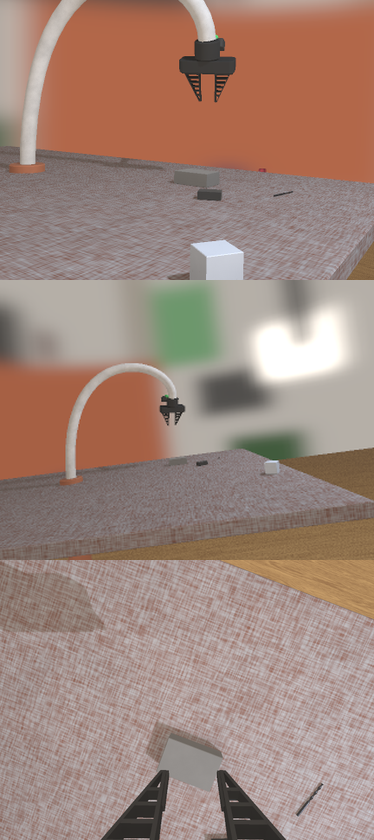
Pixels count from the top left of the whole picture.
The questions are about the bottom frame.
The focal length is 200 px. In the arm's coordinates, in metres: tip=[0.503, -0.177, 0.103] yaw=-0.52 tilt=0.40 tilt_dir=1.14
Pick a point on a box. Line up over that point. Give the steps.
Box: at (190, 761)
Where the gripper would land: (196, 720)
Gap right in the image ≈ -0.008 m
Gap up in the image ≈ -0.056 m
Image right, in the arm's axes = (cos(yaw), sin(yaw)) = (cos(-0.52), sin(-0.52)) = (0.868, -0.497)
Image up, in the arm's axes = (-sin(yaw), cos(yaw)) = (0.497, 0.868)
Move = gap right * image right + gap up * image up = -0.008 * (0.868, -0.497) + (-0.056) * (0.497, 0.868) = (-0.035, -0.045) m
New position = tip + move = (0.503, -0.177) + (-0.035, -0.045) = (0.468, -0.222) m
Distance to move = sqrt((-0.035)^2 + (-0.045)^2) = 0.057 m
Already lined up (within 0.02 m)? 0.057 >= 0.02, so no
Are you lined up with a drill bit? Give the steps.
Drill bit: at (309, 801)
Where the gripper would land: (196, 720)
Gap right in the image ≈ 0.179 m
Gap up in the image ≈ -0.127 m
Image right, in the arm's axes = (cos(yaw), sin(yaw)) = (cos(-0.52), sin(-0.52)) = (0.868, -0.497)
Image up, in the arm's axes = (-sin(yaw), cos(yaw)) = (0.497, 0.868)
Move = gap right * image right + gap up * image up = 0.179 * (0.868, -0.497) + (-0.127) * (0.497, 0.868) = (0.092, -0.199) m
New position = tip + move = (0.503, -0.177) + (0.092, -0.199) = (0.595, -0.376) m
Distance to move = sqrt(0.092^2 + (-0.199)^2) = 0.219 m
Lined up (within 0.02 m)? 0.219 >= 0.02, so no
